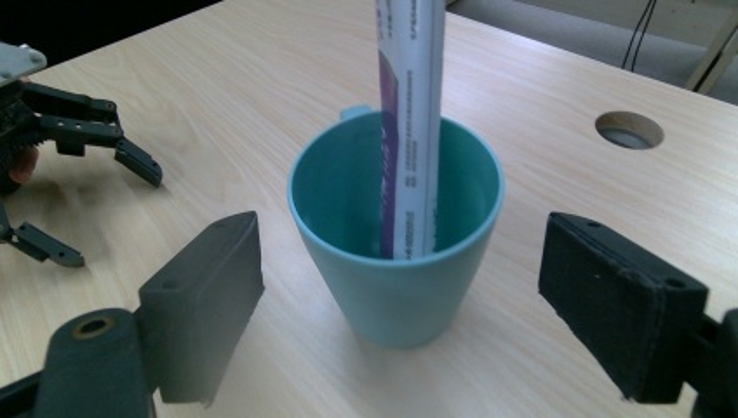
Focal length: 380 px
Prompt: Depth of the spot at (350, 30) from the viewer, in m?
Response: Roughly 0.467 metres from the viewpoint.

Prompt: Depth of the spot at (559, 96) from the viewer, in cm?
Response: Roughly 34.4 centimetres from the viewpoint.

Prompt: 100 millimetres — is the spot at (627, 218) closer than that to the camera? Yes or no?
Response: No.

